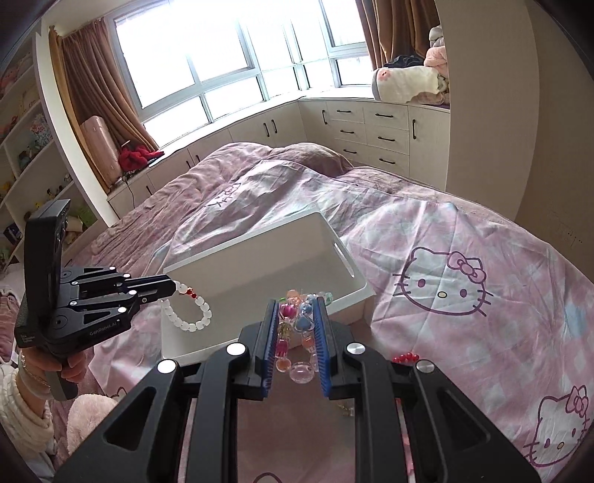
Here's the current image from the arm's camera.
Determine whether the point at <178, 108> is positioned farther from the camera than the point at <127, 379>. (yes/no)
yes
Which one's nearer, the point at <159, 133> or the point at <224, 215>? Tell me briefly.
The point at <224, 215>, by the look of it.
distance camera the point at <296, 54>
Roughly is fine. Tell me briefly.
Roughly 2.0m.
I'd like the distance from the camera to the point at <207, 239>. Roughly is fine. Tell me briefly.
Around 0.5m.
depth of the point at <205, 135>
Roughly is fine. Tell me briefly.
About 1.5m from the camera.
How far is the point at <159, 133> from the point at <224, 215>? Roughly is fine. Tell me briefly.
Straight line: 1.9m.
